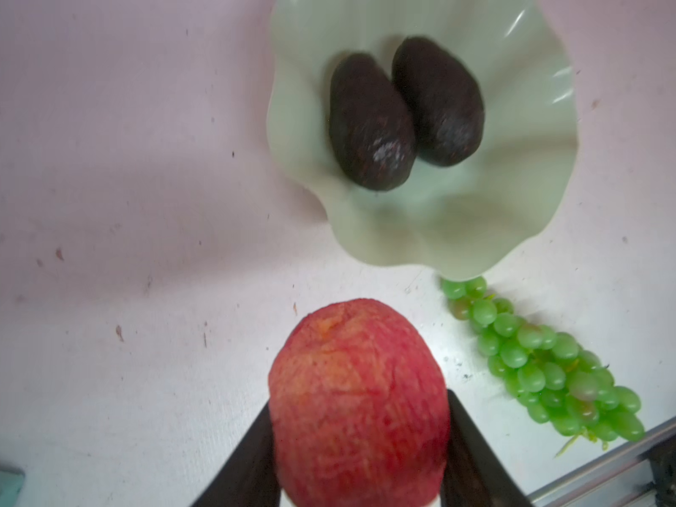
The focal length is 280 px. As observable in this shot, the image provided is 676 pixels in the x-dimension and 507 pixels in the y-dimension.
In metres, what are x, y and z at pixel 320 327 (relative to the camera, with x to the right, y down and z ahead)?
(-0.005, 0.021, 0.087)

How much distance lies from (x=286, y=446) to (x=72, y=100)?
266mm

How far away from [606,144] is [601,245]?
10.0 centimetres

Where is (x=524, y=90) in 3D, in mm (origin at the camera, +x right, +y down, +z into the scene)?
(151, -123, 217)

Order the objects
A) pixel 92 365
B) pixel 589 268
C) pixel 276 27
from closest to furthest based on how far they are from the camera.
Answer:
1. pixel 276 27
2. pixel 92 365
3. pixel 589 268

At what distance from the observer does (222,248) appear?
0.728 ft

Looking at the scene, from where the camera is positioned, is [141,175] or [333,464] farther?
[141,175]

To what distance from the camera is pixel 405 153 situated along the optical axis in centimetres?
18.7

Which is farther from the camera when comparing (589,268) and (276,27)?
(589,268)

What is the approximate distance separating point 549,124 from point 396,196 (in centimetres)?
12.9

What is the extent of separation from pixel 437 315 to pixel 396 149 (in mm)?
140

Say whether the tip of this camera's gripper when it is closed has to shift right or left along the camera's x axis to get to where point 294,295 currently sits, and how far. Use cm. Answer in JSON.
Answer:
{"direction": "left", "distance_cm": 3.9}

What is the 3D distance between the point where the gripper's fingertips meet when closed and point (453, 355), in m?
0.19

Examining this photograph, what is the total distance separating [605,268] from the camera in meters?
0.27

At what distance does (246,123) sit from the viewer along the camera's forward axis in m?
0.23

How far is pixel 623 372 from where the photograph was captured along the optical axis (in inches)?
10.82

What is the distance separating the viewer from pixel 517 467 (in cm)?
25.5

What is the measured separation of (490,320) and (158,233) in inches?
10.28

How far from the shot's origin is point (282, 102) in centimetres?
17.0

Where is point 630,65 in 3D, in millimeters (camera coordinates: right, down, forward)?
(318, -191, 285)

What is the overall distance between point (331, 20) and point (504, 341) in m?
0.26

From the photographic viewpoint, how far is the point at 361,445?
0.07 meters

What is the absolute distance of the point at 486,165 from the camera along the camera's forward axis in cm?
24.0

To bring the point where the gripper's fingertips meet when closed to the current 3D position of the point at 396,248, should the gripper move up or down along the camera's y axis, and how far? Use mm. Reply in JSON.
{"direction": "up", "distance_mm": 53}

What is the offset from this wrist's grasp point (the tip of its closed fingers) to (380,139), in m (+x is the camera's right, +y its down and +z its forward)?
(0.023, -0.118, 0.086)

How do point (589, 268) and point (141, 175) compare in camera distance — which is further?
point (589, 268)

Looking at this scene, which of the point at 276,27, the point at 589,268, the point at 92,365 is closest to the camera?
the point at 276,27
